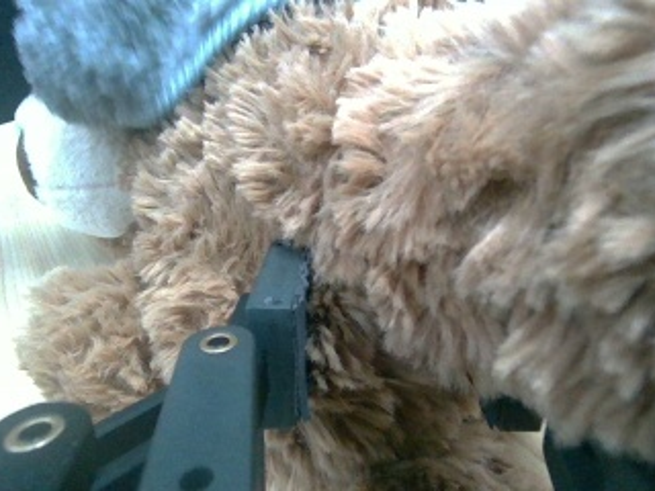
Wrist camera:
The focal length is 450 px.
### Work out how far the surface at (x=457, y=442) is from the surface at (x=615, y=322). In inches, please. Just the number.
2.3

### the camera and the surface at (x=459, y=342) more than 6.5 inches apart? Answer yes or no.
No.

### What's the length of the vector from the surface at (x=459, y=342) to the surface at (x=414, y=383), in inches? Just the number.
1.1

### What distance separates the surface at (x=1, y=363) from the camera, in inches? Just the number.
7.3

